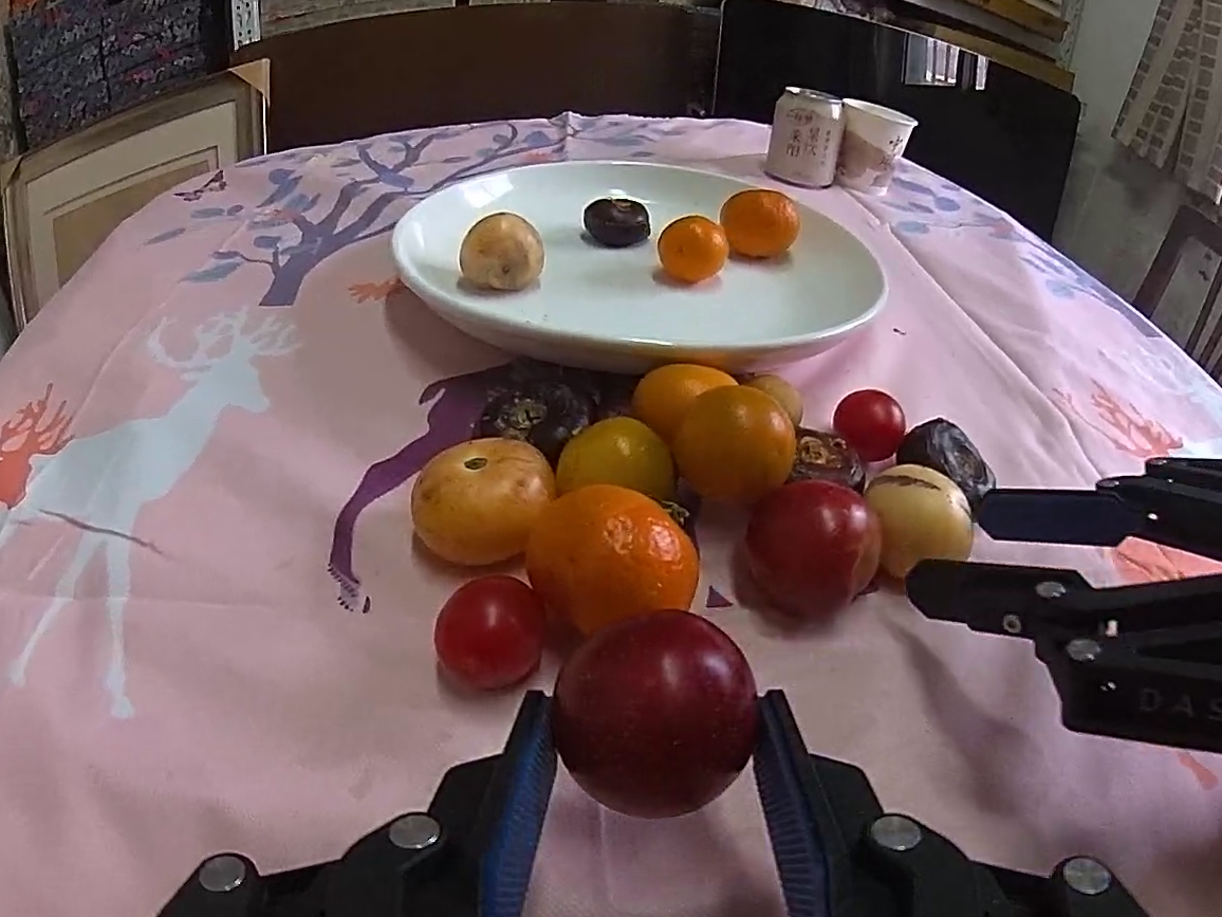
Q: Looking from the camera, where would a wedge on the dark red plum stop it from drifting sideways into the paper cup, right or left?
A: right
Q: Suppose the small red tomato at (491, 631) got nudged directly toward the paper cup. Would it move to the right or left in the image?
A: right
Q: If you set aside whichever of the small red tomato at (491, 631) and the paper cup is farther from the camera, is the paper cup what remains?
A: no
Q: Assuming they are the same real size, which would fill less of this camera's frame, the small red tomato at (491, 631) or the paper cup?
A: the paper cup
